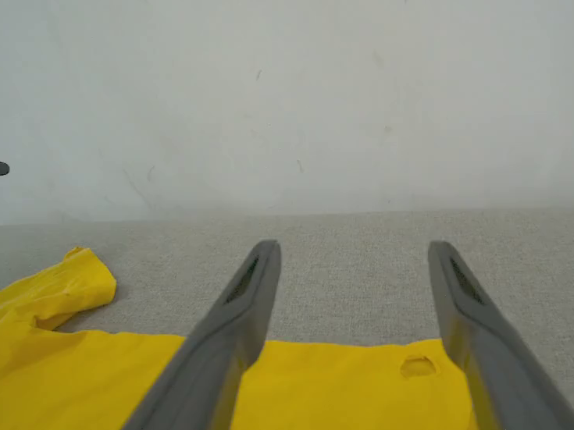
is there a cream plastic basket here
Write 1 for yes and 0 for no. 0
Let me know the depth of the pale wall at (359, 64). 0.442 meters
